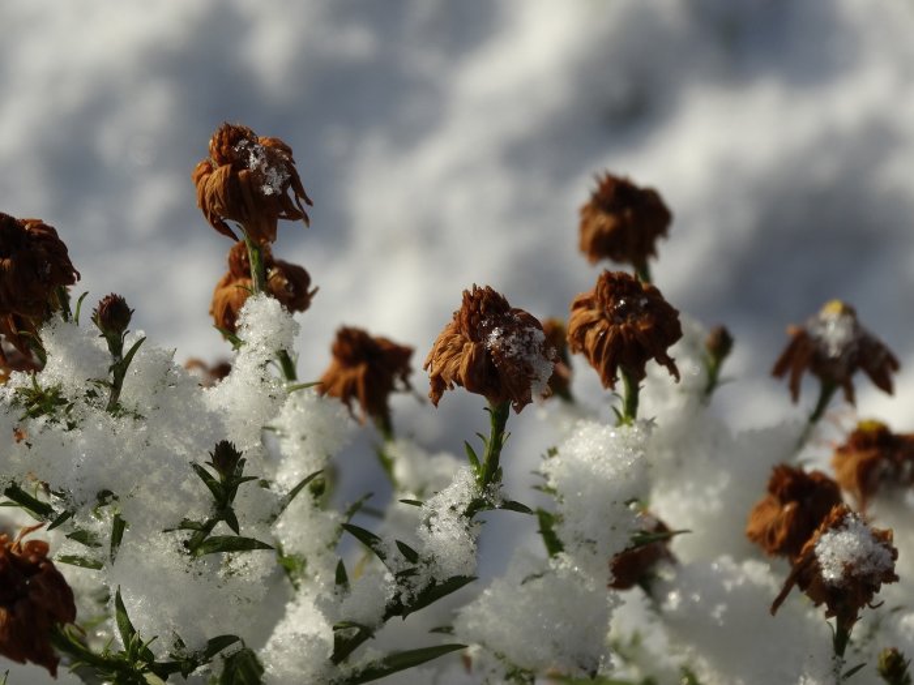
<question>depth of the green stem at (494, 444)
(in m)</question>
<answer>About 0.291 m.</answer>
<question>what is distance of the dried flower head at (491, 352) to the camera
(in m)</question>
<answer>Depth: 0.283 m.</answer>
<question>Check: the green leaf at (229, 544) nearer than 0.55 m to camera?</question>
<answer>Yes</answer>
<question>How far is it from the dried flower head at (491, 352) over to the green leaf at (229, 544)? (in m)</question>
<answer>About 0.051 m.</answer>
<question>So how far is the green stem at (494, 444) from pixel (145, 573)? (in m)</question>
<answer>My estimate is 0.058 m.</answer>
<question>What's the spatial distance between pixel (233, 586) and pixel (273, 201)? (in m)</question>
<answer>Roughly 0.063 m.</answer>
<question>How far does pixel (233, 586) lie from the point of view of this shot? (in m)</question>
<answer>Somewhere near 0.301 m.</answer>
<question>What's the depth of pixel (273, 201) in this frame? (in m)</question>
<answer>About 0.296 m from the camera.</answer>
